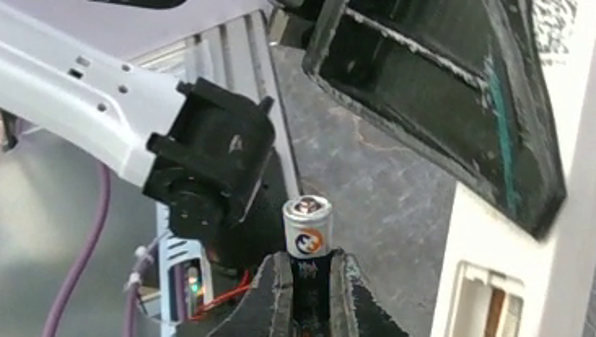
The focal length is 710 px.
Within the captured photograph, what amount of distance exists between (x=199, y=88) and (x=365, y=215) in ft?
0.56

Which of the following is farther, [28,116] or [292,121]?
[292,121]

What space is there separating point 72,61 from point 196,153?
0.314ft

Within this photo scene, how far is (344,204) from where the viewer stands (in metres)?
0.56

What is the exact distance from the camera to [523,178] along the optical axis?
6.48 inches

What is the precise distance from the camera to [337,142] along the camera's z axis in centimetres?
60.9

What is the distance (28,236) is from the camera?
0.67 meters

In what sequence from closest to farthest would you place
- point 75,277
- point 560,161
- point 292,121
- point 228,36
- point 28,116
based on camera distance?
point 560,161 → point 28,116 → point 75,277 → point 292,121 → point 228,36

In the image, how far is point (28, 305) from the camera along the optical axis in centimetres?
60.9

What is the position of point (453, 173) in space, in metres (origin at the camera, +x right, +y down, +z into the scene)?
(0.040, 0.001, 0.181)

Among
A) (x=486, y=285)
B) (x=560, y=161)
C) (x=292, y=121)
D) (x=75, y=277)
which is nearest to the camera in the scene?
(x=560, y=161)

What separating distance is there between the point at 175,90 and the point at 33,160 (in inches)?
13.53

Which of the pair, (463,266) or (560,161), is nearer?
(560,161)

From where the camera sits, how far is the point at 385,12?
204 millimetres

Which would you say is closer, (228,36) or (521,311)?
(521,311)

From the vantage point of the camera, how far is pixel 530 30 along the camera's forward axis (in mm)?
173

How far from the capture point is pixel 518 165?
0.17m

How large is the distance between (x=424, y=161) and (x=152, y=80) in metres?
0.23

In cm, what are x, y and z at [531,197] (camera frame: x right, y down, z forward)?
(5.5, 0.7, 16.3)

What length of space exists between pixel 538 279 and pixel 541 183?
0.02 meters

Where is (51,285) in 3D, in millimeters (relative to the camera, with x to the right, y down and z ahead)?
(-214, 102, 616)

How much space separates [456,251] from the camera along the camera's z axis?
0.19 meters

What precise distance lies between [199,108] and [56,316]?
244mm
